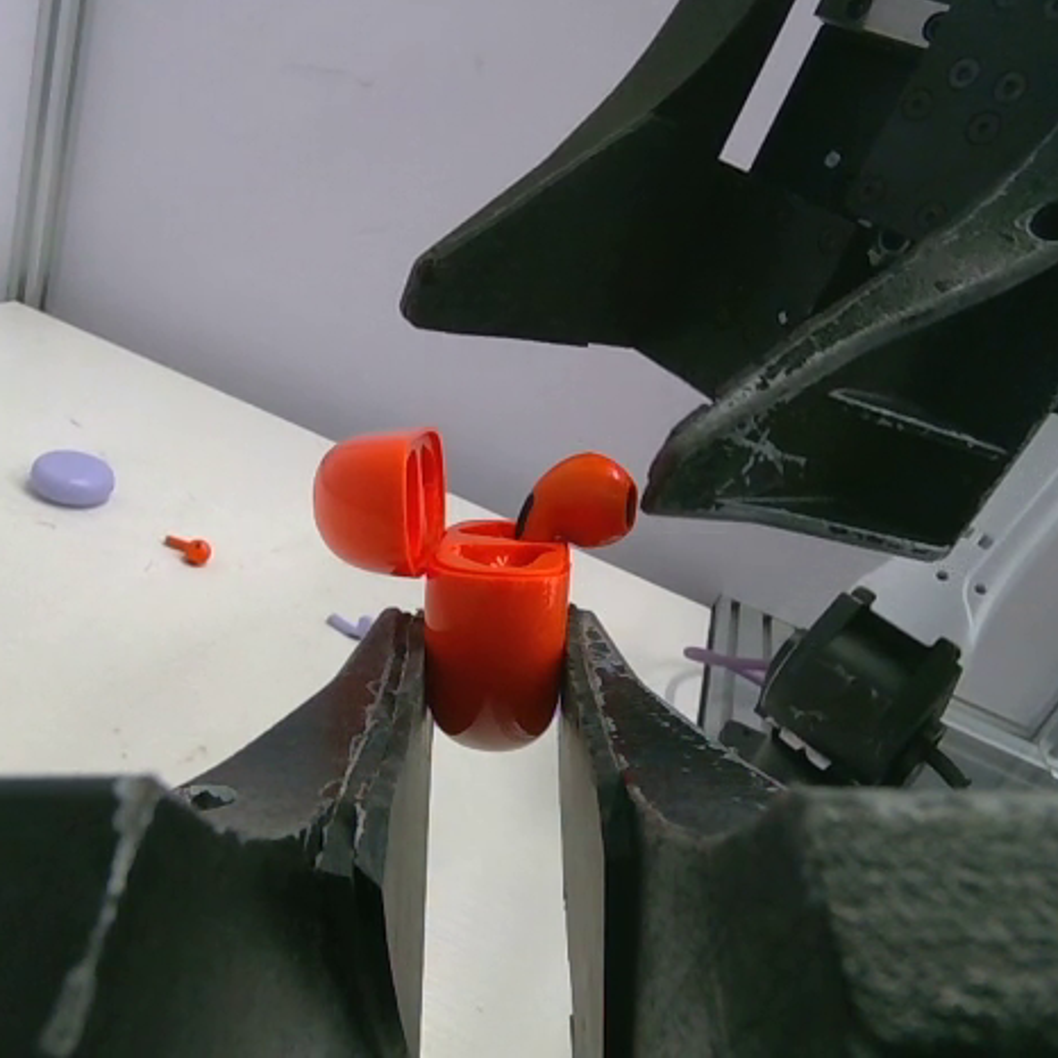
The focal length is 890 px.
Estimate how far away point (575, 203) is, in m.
0.185
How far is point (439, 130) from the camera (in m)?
0.729
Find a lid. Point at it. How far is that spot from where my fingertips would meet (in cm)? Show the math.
Where the fingertips would meet: pixel (498, 630), depth ≈ 14.9 cm
Lid: pixel (378, 496), depth ≈ 12.1 cm
Forward = object depth - fingertip depth = 12.1 - 14.9 = -2.8 cm
Right of the fingertips ≈ -1.6 cm
Down from the fingertips ≈ -2.2 cm
Total distance = √(forward² + right² + down²) = √((-2.8)² + (-1.6)² + (-2.2)²) = 3.9 cm
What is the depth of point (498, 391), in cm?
78.5
